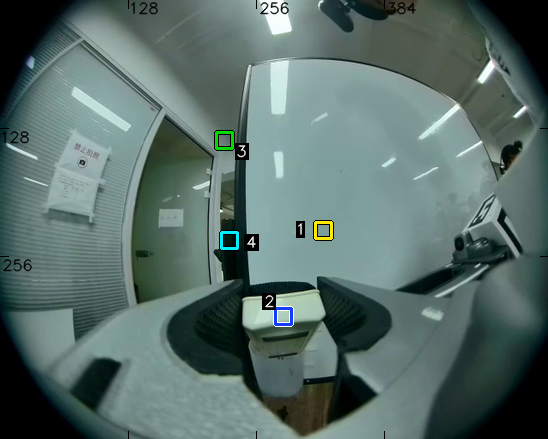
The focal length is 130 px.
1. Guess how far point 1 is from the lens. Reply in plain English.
Roughly 0.185 m.
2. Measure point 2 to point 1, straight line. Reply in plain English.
0.155 m
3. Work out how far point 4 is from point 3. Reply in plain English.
I get 2.025 m.
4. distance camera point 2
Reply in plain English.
That's 0.047 m.
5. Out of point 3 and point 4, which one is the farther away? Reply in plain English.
My answer is point 3.
